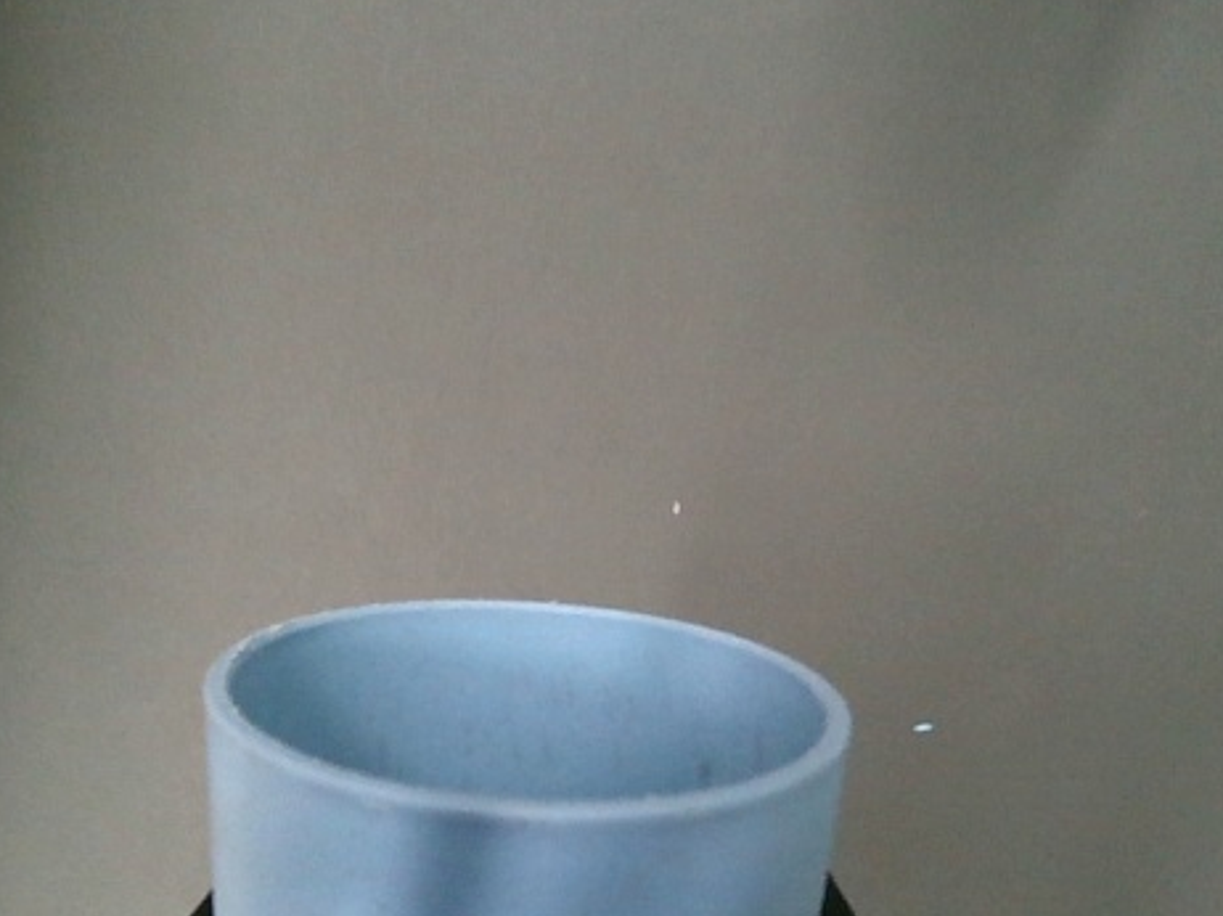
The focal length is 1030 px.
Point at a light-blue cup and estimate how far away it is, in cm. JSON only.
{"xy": [522, 835], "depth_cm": 9.6}
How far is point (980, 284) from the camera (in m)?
0.403
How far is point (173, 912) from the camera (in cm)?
54.5
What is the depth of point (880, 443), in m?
0.429
